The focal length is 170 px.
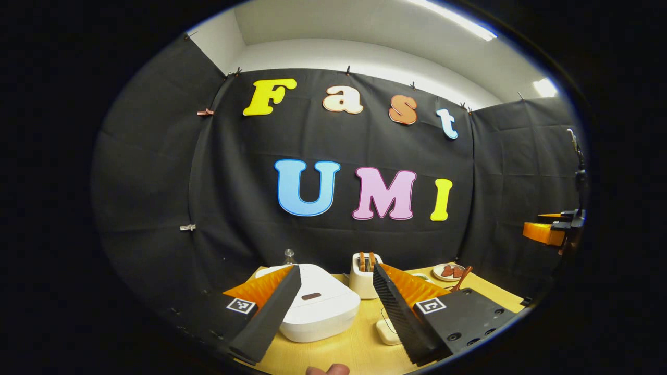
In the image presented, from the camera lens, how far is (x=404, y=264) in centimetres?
80.3

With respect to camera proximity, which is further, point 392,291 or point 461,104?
point 461,104

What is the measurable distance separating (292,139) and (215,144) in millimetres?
458

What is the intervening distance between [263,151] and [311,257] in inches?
25.74

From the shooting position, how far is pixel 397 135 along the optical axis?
0.856 meters

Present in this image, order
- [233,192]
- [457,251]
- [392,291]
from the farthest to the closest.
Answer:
1. [457,251]
2. [233,192]
3. [392,291]

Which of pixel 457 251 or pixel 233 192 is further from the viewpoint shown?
pixel 457 251

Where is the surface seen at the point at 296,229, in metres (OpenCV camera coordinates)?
(-0.184, 0.216, 0.777)

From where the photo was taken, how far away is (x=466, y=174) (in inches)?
34.34

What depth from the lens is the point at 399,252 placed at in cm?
80.6

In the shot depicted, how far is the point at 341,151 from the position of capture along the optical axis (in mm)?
822

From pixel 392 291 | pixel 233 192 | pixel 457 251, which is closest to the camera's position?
pixel 392 291

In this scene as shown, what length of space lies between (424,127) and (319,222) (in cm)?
89.7

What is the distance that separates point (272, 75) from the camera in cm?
78.9

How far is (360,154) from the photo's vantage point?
2.727 ft

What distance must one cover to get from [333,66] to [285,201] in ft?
3.440

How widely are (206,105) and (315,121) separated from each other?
713 millimetres

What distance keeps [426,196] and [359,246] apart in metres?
0.484

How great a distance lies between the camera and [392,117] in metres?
0.855

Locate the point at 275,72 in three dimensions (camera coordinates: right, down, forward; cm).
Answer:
(-39.0, -89.3, 79.2)

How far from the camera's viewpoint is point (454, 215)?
846 millimetres

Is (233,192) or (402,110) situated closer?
(233,192)

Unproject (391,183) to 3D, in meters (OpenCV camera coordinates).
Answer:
(0.296, -0.041, 0.837)
